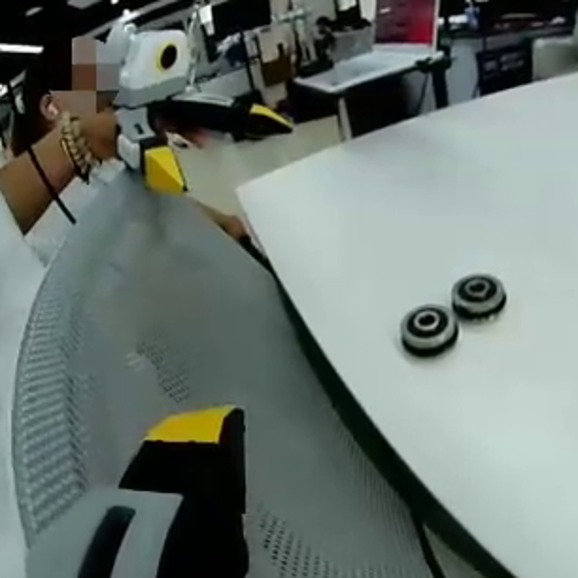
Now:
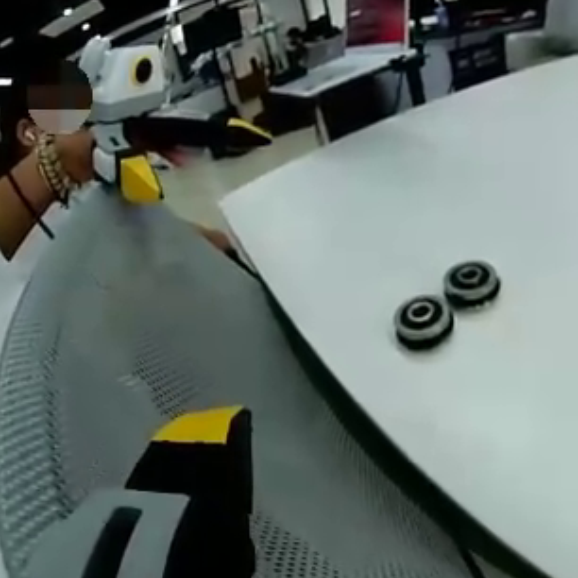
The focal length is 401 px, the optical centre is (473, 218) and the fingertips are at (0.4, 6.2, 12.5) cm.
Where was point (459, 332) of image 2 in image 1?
[464, 343]
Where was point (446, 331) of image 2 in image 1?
[451, 341]
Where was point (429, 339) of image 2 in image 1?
[434, 347]
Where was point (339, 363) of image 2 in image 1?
[343, 363]
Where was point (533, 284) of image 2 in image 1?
[541, 298]
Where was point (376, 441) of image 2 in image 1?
[375, 441]
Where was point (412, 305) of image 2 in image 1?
[419, 313]
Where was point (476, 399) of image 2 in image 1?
[475, 410]
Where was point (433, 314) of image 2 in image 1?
[439, 324]
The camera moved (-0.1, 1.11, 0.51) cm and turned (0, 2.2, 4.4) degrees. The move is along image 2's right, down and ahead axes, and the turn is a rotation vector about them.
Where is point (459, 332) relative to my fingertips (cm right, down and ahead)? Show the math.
Match in image 1: (464, 343)
Lens distortion: too large to triangulate
Depth by eye ≈ 28.5 cm
Right of the camera ≈ -1.0 cm
Down from the camera ≈ 8.3 cm
From the fingertips = (right, down, depth) - fingertips = (-1.0, 8.3, 28.5) - (0.4, 6.2, 12.5) = (-1.4, 2.1, 16.0) cm
Would closing now pinch that exact spot? no
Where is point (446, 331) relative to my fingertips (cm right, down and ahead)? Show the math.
Match in image 1: (451, 341)
Lens distortion: too large to triangulate
Depth by eye ≈ 27.6 cm
Right of the camera ≈ -1.9 cm
Down from the camera ≈ 8.0 cm
From the fingertips = (right, down, depth) - fingertips = (-1.9, 8.0, 27.6) - (0.4, 6.2, 12.5) = (-2.3, 1.8, 15.1) cm
Would closing now pinch that exact spot? no
